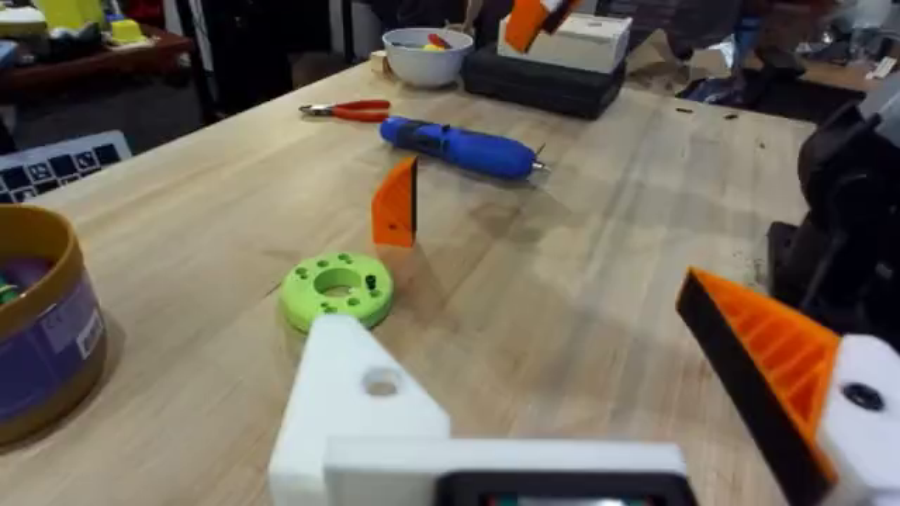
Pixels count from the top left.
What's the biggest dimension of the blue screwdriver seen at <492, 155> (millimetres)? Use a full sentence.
At its longest, the blue screwdriver seen at <492, 155> measures roughly 216 millimetres.
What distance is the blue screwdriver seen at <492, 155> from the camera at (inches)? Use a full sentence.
In this image, the depth of the blue screwdriver seen at <492, 155> is roughly 23.2 inches.
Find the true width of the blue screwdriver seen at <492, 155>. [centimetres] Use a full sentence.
The real width of the blue screwdriver seen at <492, 155> is roughly 4.3 centimetres.
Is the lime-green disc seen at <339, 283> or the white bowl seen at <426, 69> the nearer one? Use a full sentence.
Between the lime-green disc seen at <339, 283> and the white bowl seen at <426, 69>, the lens is nearest to the lime-green disc.
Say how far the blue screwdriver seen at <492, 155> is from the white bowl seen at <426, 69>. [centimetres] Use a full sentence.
The distance separating the blue screwdriver seen at <492, 155> and the white bowl seen at <426, 69> is roughly 31.1 centimetres.
